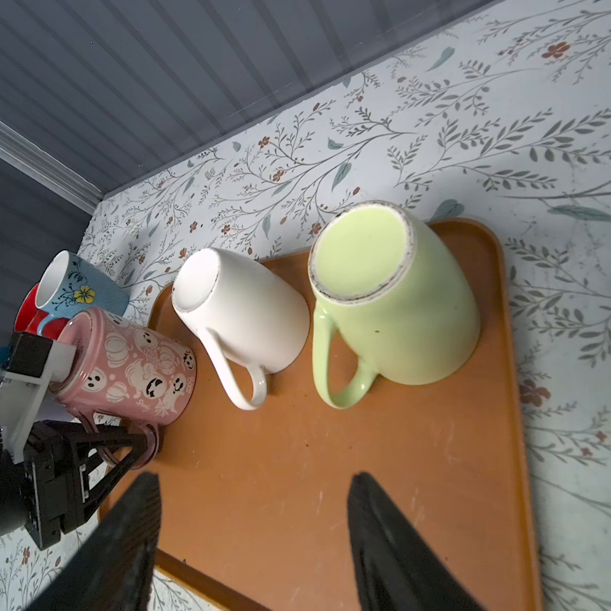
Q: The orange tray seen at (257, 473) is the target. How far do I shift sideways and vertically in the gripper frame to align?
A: left by 0.002 m, down by 0.160 m
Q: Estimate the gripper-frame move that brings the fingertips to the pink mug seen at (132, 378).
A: left by 0.117 m, down by 0.120 m, forward by 0.191 m
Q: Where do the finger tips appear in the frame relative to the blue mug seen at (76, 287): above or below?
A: below
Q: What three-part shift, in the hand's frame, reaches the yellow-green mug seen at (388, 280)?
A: right by 0.060 m, up by 0.021 m, forward by 0.086 m
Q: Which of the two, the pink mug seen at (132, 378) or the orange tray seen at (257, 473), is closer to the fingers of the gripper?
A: the orange tray
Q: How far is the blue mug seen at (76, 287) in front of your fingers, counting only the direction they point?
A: around 0.351 m
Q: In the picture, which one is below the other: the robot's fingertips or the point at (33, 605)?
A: the point at (33, 605)
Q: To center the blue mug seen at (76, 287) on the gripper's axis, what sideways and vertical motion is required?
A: left by 0.241 m, down by 0.111 m
